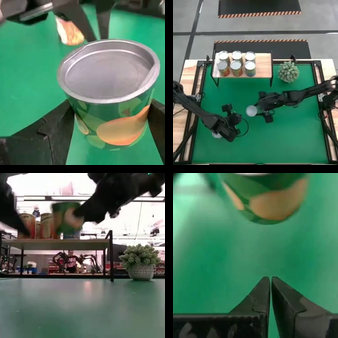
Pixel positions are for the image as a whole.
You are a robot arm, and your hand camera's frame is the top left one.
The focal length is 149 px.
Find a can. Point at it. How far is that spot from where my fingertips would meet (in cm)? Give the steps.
Where the fingertips would meet: at (114, 107), depth ≈ 10.9 cm
Can: at (108, 91), depth ≈ 9.1 cm
Ahead = object depth − fingertip depth = 9.1 − 10.9 = -1.8 cm
Right of the fingertips ≈ -0.5 cm
Down from the fingertips ≈ -1.2 cm
Total distance = √(ahead² + right² + down²) = √((-1.8)² + (-0.5)² + (-1.2)²) = 2.2 cm
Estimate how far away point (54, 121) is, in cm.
7.1
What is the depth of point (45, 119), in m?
0.07
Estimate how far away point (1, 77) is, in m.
0.27
